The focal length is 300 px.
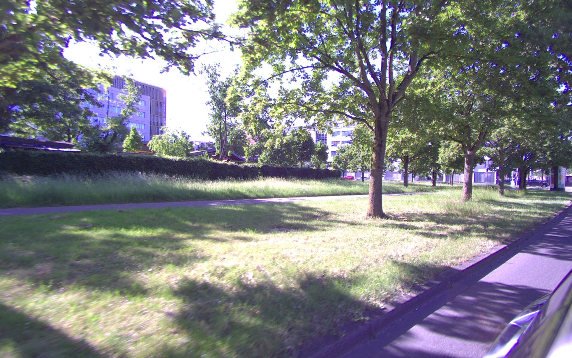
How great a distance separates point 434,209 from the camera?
12.2m

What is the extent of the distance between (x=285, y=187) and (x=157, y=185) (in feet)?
27.0

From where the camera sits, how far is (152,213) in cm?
887

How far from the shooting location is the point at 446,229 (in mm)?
7547

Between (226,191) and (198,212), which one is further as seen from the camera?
(226,191)

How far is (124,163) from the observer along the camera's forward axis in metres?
23.2

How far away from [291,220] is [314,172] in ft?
135

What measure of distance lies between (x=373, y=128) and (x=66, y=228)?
9.14 meters

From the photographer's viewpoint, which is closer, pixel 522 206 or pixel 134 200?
pixel 134 200

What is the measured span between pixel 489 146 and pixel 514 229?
71.7 ft

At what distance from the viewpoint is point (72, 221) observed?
7283 mm

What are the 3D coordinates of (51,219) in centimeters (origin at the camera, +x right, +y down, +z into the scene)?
(-590, 107, 756)

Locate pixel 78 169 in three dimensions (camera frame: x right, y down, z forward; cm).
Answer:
(-1413, -41, 2055)

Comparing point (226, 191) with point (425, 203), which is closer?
point (425, 203)

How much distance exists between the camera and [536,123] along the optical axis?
59.4ft

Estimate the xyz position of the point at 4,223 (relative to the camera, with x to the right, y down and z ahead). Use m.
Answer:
(-6.17, 1.03, 6.57)

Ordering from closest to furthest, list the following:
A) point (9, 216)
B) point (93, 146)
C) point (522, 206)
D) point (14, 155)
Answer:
1. point (9, 216)
2. point (522, 206)
3. point (14, 155)
4. point (93, 146)

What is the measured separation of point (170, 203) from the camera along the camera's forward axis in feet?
39.8

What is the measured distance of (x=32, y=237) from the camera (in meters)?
5.86

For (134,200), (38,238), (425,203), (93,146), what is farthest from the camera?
(93,146)

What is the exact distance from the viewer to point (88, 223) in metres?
7.18

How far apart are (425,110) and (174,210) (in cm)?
878

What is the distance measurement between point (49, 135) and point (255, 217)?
1168 inches
